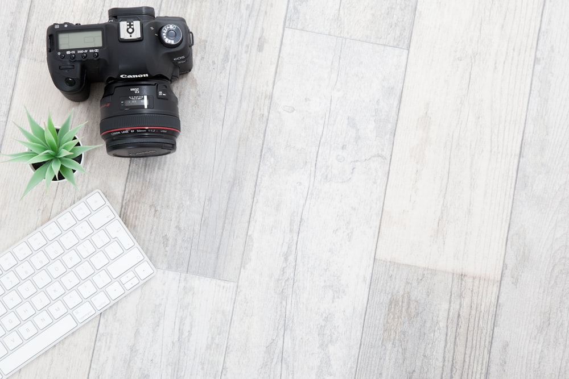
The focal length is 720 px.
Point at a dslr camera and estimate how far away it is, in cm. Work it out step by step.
Pixel: (126, 75)
Edge pixels: (93, 24), (174, 150)
Apparent size = sqrt((174 - 93)^2 + (150 - 24)^2) = 150 px
Actual size: about 15.8 cm
Distance = focal length * actual size / apparent size = 720 * 15.8 / 150 = 75.8 cm
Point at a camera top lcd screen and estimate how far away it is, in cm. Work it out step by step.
Pixel: (79, 40)
Edge pixels: (57, 41), (102, 37)
Apparent size = sqrt((102 - 57)^2 + (41 - 37)^2) = 45 px
Actual size: about 4.7 cm
Distance = focal length * actual size / apparent size = 720 * 4.7 / 45 = 75.2 cm
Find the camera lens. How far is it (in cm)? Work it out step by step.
Pixel: (139, 118)
Edge pixels: (103, 94), (175, 142)
Apparent size = sqrt((175 - 103)^2 + (142 - 94)^2) = 87 px
Actual size: about 9.2 cm
Distance = focal length * actual size / apparent size = 720 * 9.2 / 87 = 76.1 cm
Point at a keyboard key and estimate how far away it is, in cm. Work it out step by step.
Pixel: (125, 262)
Edge pixels: (110, 273), (140, 252)
Apparent size = sqrt((140 - 110)^2 + (273 - 252)^2) = 37 px
Actual size: about 4.2 cm
Distance = focal length * actual size / apparent size = 720 * 4.2 / 37 = 81.7 cm
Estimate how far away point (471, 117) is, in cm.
85.0
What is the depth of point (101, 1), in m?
0.836
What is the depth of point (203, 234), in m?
0.832
